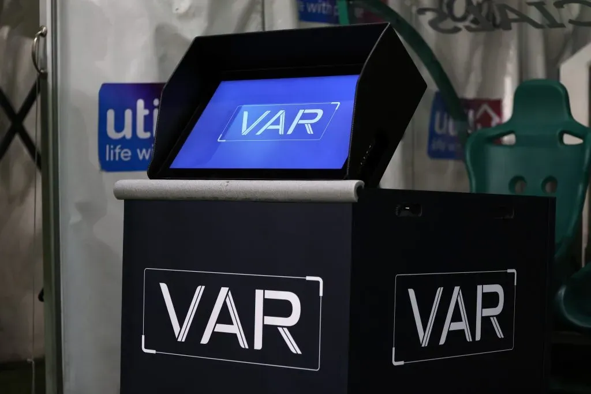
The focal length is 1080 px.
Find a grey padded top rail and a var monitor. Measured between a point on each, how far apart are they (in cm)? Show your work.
Grey padded top rail: pixel (238, 190), depth ≈ 299.2 cm
Var monitor: pixel (270, 130), depth ≈ 320.6 cm
Gap in the image plane ≈ 20.0 cm
Depth gap = 320.6 − 299.2 = 21.4 cm
Straight-line distance = √(gap in the image plane² + depth gap²) = √(20.0² + 21.4²) = 29.3 cm
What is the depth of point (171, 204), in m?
3.12
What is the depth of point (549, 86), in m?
4.57
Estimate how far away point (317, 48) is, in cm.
326.6
